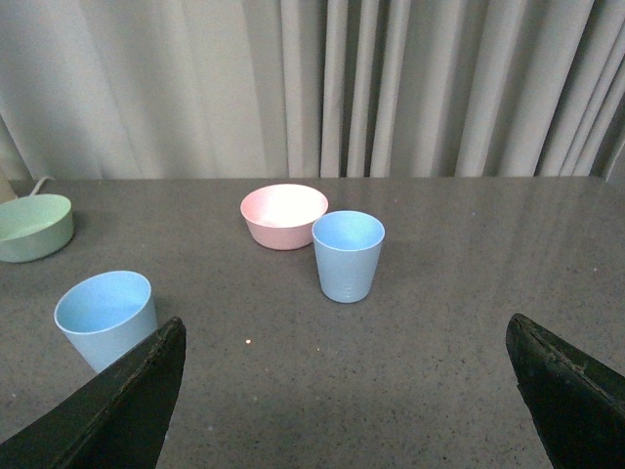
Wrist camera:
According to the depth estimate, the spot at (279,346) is 38.3 centimetres from the camera.
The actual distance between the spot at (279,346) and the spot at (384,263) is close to 18.1 centimetres.
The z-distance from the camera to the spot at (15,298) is 44.3 centimetres.
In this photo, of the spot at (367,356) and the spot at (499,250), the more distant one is the spot at (499,250).
